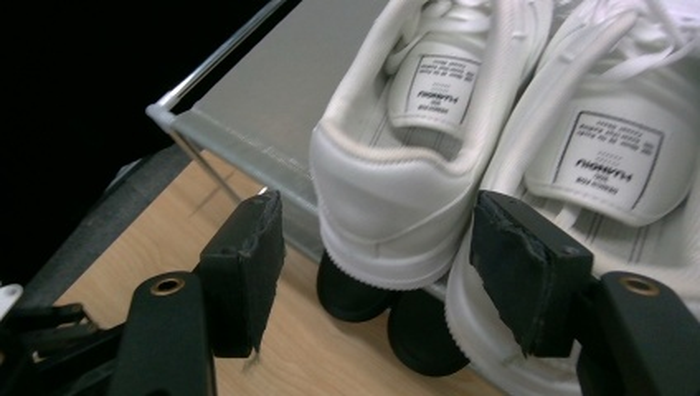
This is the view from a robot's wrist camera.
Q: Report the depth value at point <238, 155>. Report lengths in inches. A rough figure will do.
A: 11
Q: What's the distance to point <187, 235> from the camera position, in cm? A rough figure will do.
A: 48
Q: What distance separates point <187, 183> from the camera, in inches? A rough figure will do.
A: 21
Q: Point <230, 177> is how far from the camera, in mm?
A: 517
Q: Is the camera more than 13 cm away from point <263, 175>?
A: yes
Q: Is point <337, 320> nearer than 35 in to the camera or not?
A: yes
